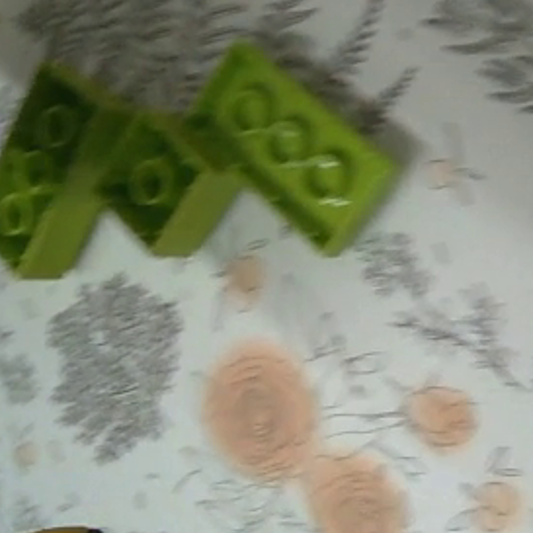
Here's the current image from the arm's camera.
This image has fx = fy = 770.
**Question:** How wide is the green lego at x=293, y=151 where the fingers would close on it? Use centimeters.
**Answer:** 3.1 centimeters

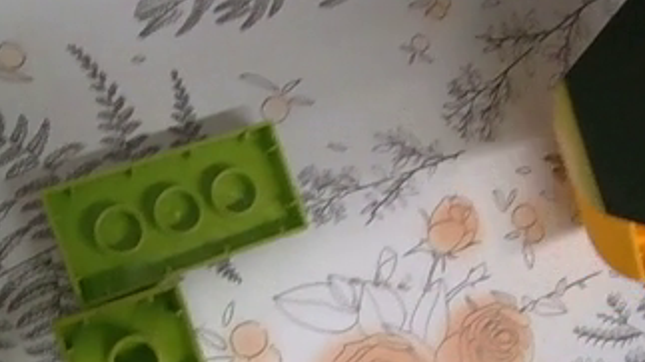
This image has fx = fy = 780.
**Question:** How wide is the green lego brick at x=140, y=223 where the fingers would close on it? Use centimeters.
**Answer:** 3.1 centimeters

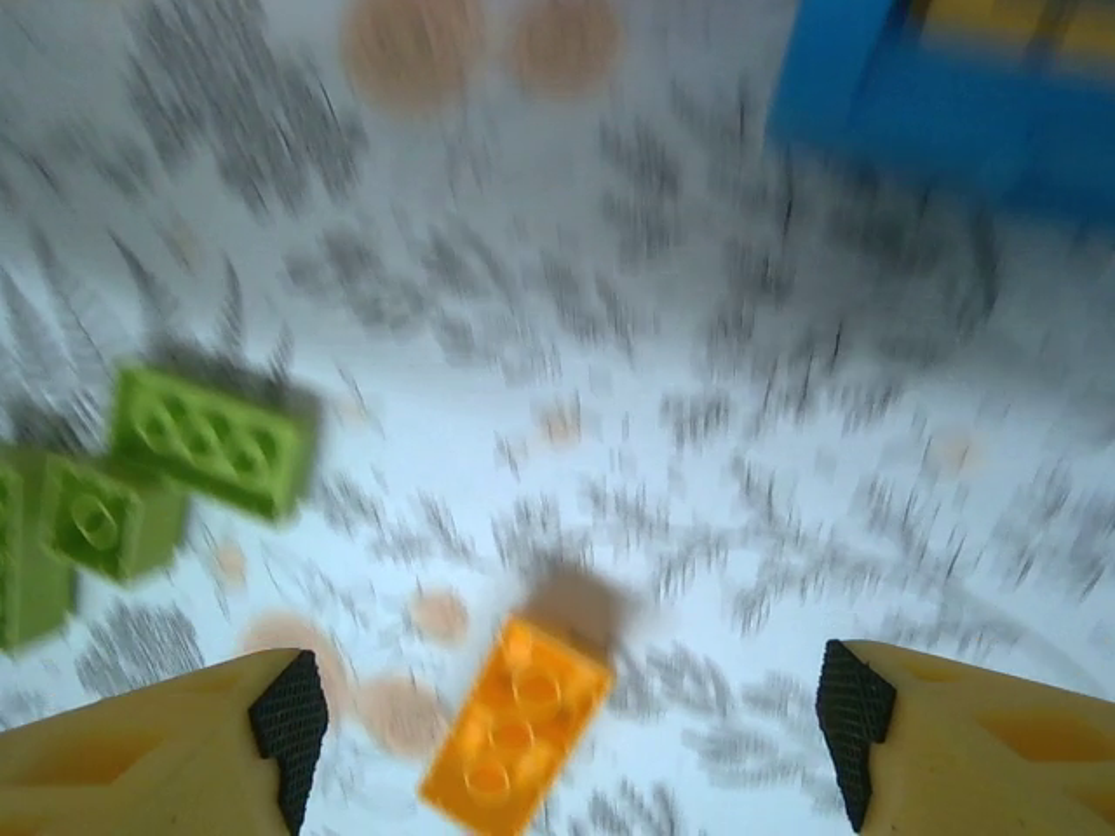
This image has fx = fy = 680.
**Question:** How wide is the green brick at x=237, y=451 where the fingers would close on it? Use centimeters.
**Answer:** 3.1 centimeters

